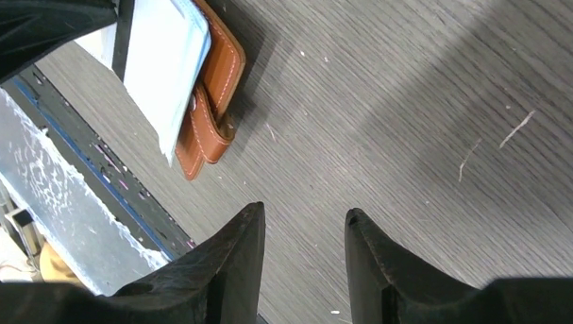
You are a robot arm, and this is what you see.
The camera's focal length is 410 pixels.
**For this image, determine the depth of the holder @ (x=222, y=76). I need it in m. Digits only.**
0.181

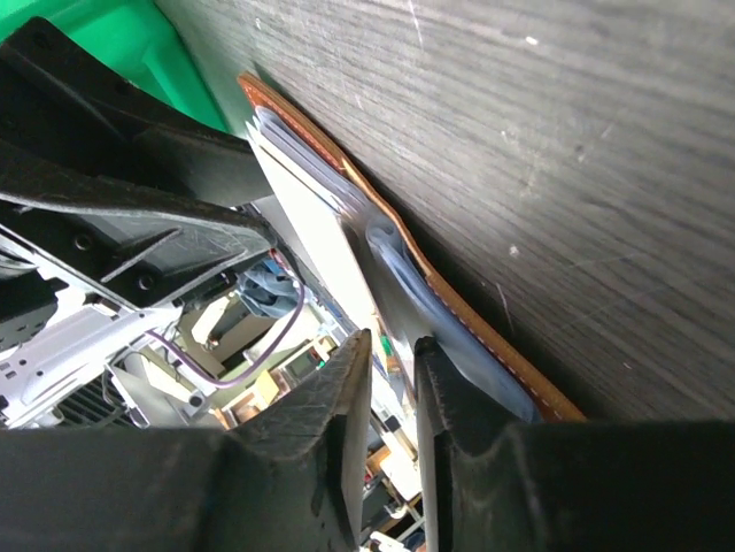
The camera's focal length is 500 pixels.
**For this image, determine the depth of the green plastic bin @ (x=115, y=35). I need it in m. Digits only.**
0.260

